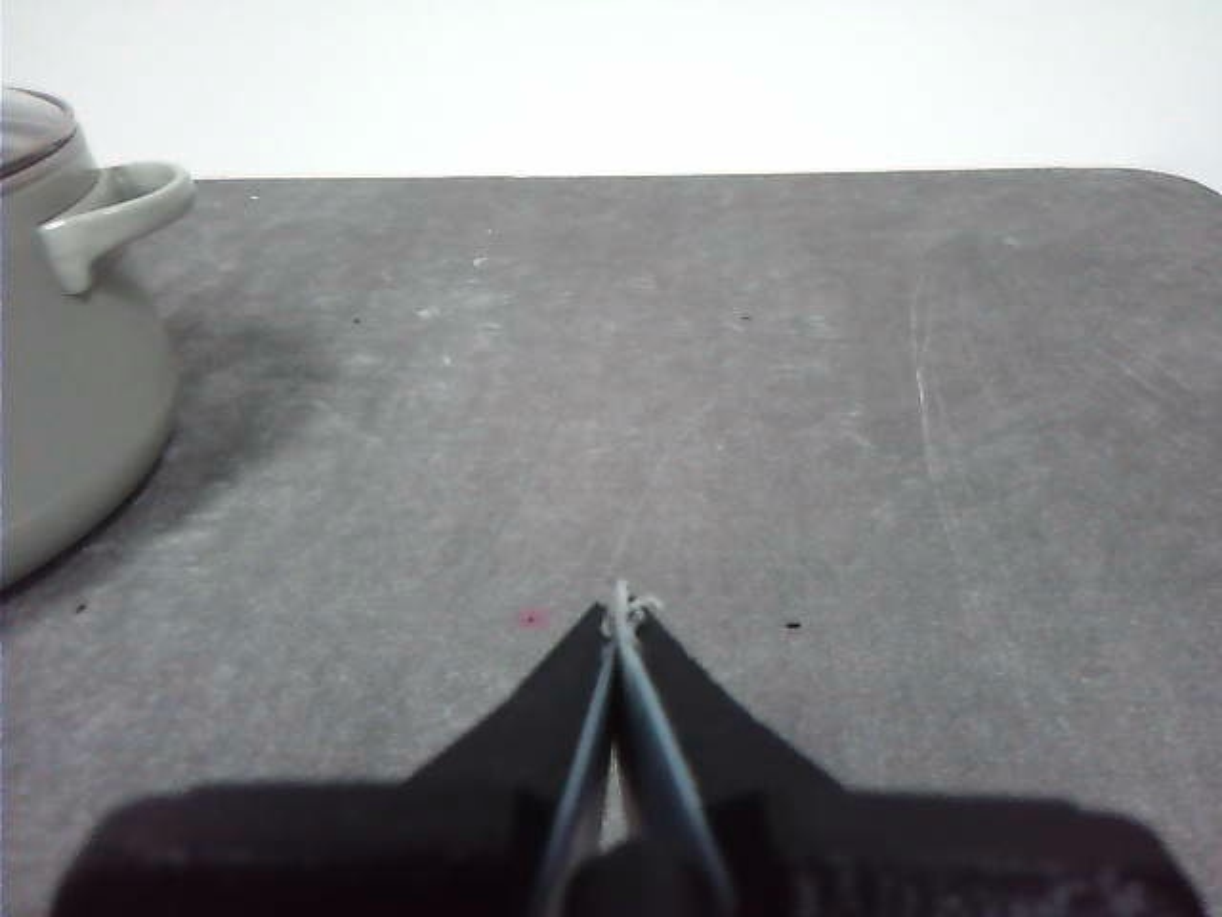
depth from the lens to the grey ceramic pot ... 30.2 cm
